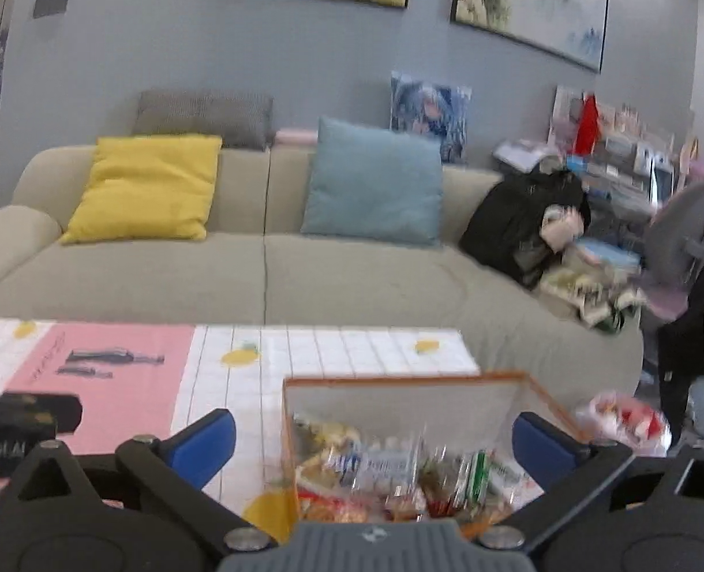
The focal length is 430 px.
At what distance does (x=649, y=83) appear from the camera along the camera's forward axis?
167.3cm

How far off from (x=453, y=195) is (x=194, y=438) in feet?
4.854

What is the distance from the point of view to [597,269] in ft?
3.511

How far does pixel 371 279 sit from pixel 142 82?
119.5 centimetres

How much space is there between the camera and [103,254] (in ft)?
3.298

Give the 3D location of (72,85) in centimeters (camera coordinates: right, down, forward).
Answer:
(-111.3, -81.0, 131.3)

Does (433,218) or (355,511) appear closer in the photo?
(355,511)

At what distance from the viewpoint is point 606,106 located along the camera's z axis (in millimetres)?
1608

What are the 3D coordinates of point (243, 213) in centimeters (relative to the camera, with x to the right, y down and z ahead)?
(-36.1, -24.1, 139.3)

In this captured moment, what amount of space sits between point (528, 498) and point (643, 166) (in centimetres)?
176.2

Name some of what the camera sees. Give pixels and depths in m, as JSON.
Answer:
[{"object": "lined waste bin", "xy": [631, 419], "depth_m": 0.911}, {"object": "box", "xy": [400, 402], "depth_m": 0.474}]

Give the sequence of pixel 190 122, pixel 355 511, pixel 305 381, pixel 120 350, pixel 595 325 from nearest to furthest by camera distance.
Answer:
pixel 355 511
pixel 305 381
pixel 120 350
pixel 595 325
pixel 190 122

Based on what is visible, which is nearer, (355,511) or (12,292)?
(355,511)

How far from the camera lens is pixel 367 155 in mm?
1372

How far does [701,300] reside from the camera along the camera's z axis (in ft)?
3.301

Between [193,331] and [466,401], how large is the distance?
492mm

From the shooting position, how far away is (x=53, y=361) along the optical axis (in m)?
0.575

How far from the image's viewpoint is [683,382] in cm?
107.1
